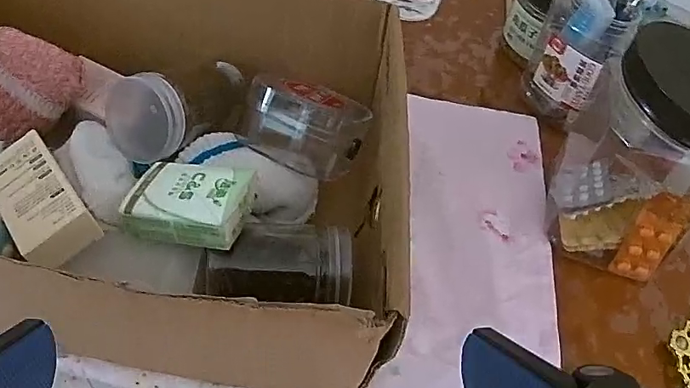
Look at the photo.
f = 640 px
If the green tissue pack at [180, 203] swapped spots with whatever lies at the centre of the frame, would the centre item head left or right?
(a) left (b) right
a
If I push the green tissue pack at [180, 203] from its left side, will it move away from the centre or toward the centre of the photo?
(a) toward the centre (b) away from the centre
a
